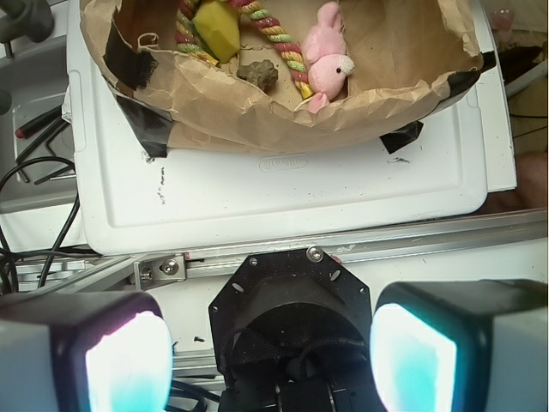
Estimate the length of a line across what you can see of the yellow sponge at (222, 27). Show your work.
Physical span ≈ 3.9 cm
Opposite edges: (205, 40), (238, 16)
Span in the image = √((238 − 205)² + (40 − 16)²) = 41 px
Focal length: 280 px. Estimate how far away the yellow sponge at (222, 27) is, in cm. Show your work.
Depth = focal length × physical span / span in the image = 280 × 3.9 / 41 = 26.6 cm
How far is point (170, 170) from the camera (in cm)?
29.5
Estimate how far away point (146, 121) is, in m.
0.213
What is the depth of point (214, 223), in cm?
29.2
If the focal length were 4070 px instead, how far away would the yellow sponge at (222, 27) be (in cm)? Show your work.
Depth = focal length × physical span / span in the image = 4070 × 3.9 / 41 = 387.1 cm
